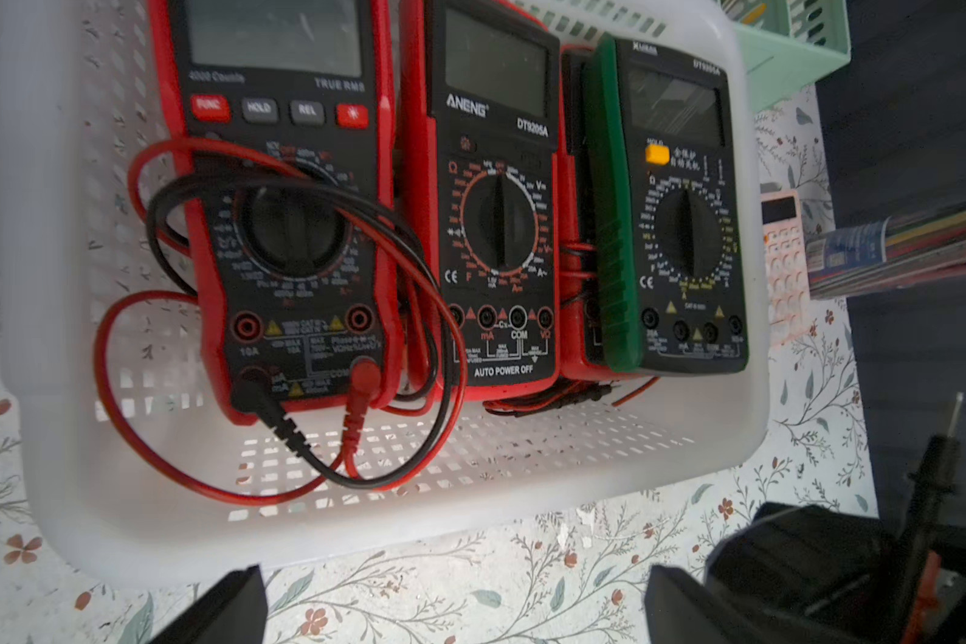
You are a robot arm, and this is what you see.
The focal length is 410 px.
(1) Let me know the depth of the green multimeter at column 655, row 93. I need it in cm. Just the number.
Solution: 22.1
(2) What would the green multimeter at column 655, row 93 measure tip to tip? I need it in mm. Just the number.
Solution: 168
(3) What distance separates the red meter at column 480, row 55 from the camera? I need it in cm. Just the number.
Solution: 19.6
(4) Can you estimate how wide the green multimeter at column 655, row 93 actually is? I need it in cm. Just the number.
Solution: 8.1
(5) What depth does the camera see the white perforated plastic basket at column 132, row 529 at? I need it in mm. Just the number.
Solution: 132
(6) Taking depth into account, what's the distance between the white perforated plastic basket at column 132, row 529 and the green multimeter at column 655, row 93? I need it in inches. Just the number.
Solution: 11.7
